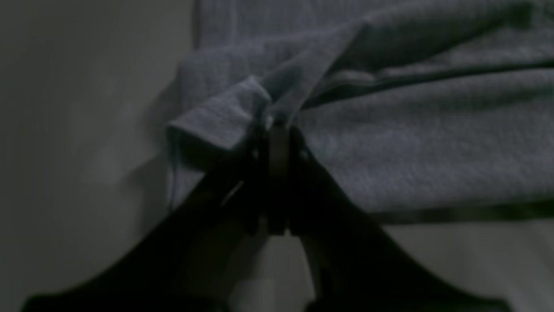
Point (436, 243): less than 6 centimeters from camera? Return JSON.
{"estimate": false}
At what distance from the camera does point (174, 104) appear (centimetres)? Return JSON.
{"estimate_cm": 15}
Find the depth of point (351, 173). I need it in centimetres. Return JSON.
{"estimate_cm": 12}
